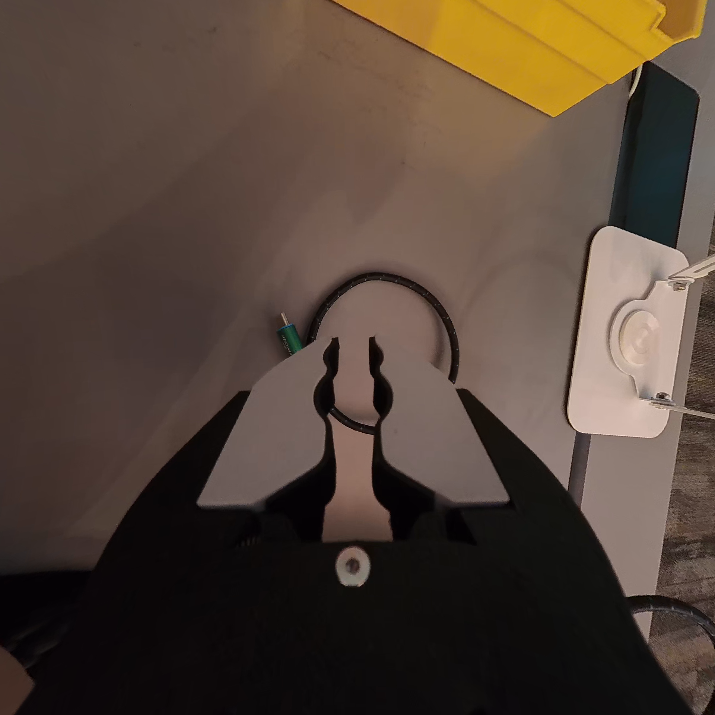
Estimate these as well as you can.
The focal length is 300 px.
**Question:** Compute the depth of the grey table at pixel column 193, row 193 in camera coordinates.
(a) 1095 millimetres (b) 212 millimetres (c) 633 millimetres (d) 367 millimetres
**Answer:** b

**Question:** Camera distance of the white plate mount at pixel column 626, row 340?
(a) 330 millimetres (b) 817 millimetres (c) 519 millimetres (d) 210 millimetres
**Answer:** a

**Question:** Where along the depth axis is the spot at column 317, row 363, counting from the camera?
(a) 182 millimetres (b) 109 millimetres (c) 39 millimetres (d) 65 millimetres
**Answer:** b

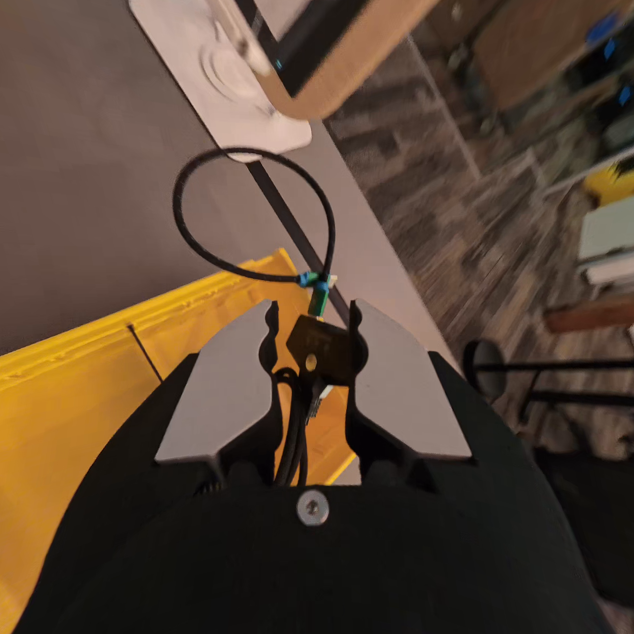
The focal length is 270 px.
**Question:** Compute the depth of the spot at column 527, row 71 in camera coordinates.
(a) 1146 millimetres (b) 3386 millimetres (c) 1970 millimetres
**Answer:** c

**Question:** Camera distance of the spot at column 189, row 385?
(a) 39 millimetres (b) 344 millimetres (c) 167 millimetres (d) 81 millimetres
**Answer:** d

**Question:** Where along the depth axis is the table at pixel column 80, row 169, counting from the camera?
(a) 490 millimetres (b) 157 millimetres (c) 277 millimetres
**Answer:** c

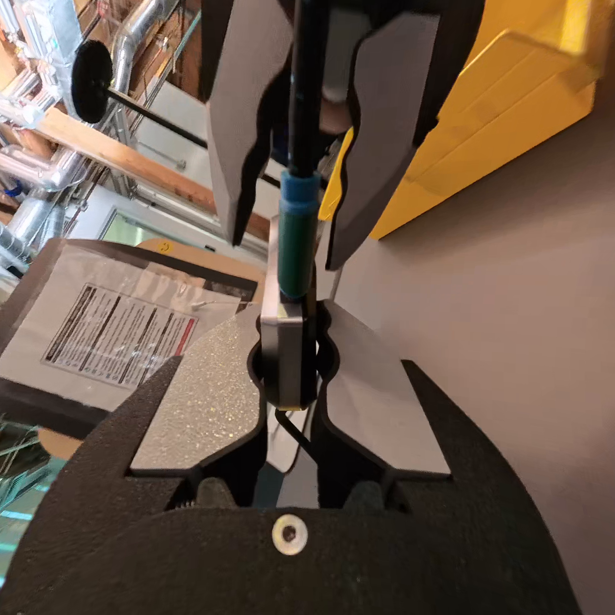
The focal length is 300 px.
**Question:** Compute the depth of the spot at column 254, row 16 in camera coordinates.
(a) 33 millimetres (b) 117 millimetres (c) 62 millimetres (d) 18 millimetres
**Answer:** b

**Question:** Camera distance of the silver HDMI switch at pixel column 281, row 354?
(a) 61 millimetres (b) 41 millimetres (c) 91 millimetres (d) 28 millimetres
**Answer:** c

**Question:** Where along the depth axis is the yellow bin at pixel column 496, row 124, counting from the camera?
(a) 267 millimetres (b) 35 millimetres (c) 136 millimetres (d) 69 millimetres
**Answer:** a

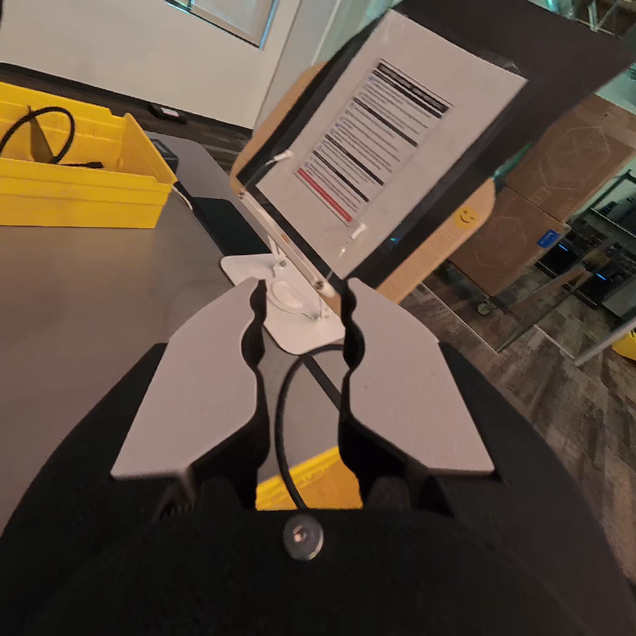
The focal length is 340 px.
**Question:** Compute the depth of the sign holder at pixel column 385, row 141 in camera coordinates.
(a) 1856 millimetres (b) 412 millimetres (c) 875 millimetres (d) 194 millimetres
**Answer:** b

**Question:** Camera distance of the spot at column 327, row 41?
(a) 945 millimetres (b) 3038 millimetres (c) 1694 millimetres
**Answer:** b

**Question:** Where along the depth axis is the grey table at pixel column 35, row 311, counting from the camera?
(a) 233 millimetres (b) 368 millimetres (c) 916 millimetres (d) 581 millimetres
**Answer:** b

